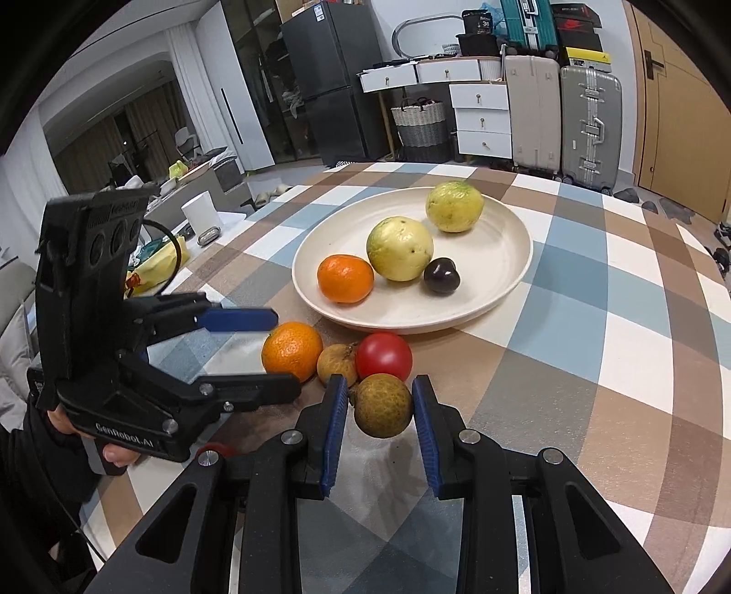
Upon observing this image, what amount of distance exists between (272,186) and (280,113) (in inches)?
32.91

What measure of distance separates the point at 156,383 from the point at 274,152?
3.356 meters

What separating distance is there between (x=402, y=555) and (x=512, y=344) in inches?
5.58

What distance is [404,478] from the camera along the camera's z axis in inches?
5.03

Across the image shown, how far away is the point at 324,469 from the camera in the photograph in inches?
2.72

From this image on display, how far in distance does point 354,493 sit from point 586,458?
12.8 centimetres

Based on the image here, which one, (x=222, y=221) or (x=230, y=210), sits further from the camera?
(x=230, y=210)

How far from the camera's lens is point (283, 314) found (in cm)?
23.9

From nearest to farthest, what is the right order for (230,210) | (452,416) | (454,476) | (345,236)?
(454,476)
(452,416)
(345,236)
(230,210)

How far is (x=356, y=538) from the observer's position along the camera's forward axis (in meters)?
0.108

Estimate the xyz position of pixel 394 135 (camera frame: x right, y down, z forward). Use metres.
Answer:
(0.129, -1.450, 1.915)

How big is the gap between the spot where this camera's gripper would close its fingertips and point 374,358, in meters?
0.026

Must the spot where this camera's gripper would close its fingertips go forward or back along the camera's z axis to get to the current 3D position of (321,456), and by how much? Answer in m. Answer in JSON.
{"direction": "back", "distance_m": 0.058}

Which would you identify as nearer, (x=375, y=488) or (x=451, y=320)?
(x=375, y=488)

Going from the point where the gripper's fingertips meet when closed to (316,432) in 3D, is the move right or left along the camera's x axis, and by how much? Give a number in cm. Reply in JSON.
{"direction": "left", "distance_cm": 2.0}

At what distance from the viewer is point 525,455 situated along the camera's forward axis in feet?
0.231

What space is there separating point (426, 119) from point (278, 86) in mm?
1599

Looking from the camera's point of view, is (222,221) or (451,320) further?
(222,221)

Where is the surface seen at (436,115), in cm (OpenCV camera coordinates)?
(40.4, -139.3, 155.9)

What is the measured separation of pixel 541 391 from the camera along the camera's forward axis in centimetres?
14.1

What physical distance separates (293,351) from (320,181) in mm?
435

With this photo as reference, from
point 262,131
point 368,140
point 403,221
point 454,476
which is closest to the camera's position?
point 454,476

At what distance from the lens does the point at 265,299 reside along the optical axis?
262 mm

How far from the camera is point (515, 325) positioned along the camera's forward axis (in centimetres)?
17.8

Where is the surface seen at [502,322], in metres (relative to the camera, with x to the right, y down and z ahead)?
(0.087, 0.004, 0.182)

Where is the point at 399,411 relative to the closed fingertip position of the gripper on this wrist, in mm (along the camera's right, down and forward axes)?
(8, 3, -18)

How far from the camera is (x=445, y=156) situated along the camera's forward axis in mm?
1804
